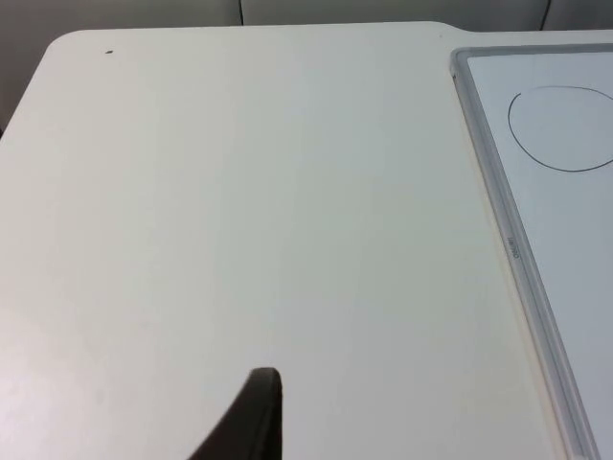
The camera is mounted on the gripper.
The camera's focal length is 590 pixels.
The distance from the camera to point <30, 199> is 55 cm.
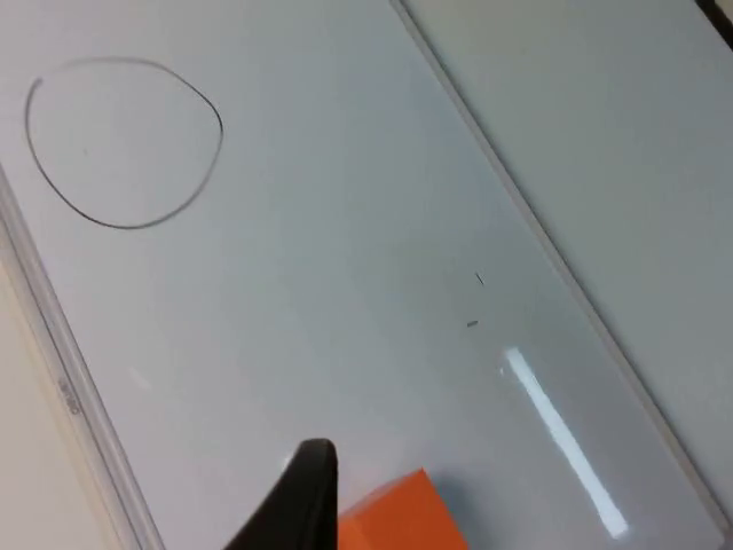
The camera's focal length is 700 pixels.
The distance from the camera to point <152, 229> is 44 cm.
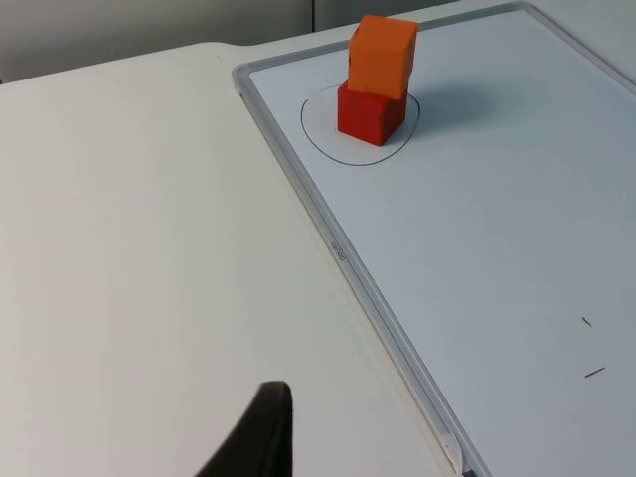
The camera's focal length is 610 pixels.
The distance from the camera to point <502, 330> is 46 cm.
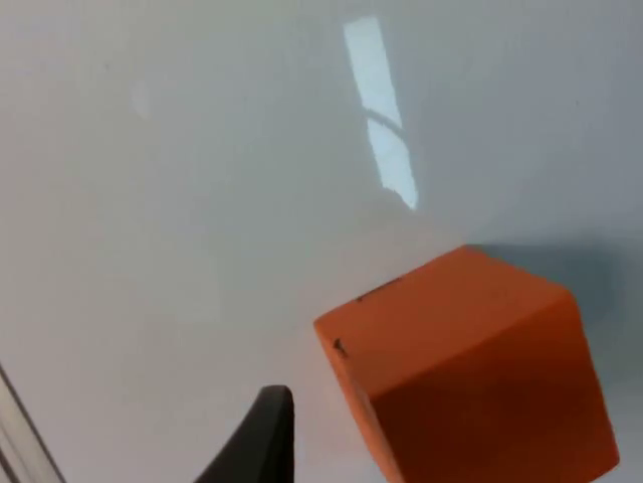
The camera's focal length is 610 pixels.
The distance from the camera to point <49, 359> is 16 cm.
